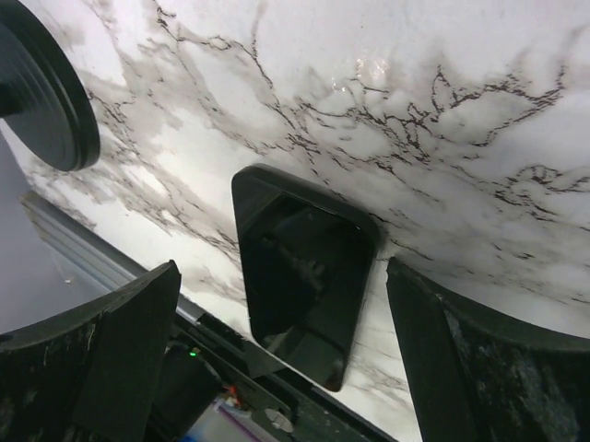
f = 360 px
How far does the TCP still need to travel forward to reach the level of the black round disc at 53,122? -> 0.109 meters
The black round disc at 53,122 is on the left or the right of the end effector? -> left
